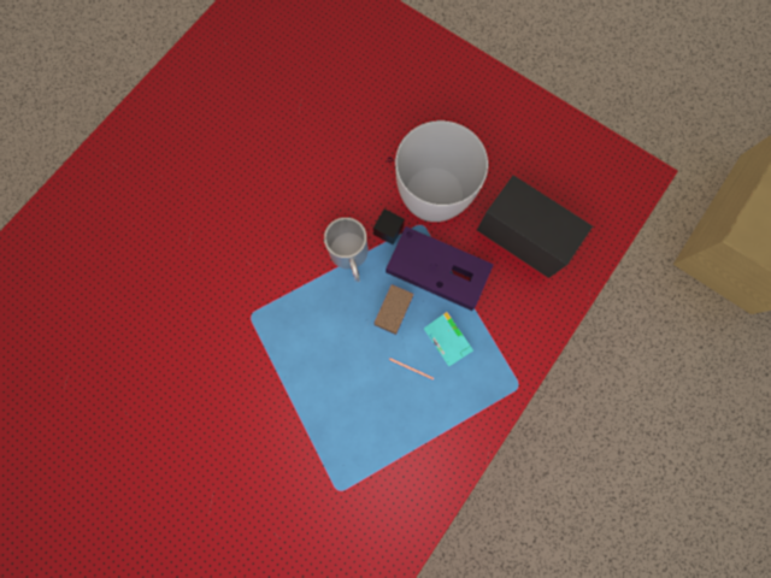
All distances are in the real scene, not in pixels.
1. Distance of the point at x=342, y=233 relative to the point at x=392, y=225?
Approximately 0.096 m
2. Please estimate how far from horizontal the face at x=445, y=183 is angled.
Approximately 0 degrees
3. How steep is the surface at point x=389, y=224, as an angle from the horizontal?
Approximately 0 degrees
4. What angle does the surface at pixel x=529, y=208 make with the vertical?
Approximately 90 degrees
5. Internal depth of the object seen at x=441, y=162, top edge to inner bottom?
Approximately 0.128 m
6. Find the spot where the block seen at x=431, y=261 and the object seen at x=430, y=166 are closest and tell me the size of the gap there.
Approximately 0.025 m
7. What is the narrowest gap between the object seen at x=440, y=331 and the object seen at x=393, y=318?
Approximately 0.040 m
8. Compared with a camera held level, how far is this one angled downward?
Approximately 78 degrees
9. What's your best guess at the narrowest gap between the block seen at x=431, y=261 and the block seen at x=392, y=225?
Approximately 0.007 m
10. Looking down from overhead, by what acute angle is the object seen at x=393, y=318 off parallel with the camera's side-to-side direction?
Approximately 66 degrees
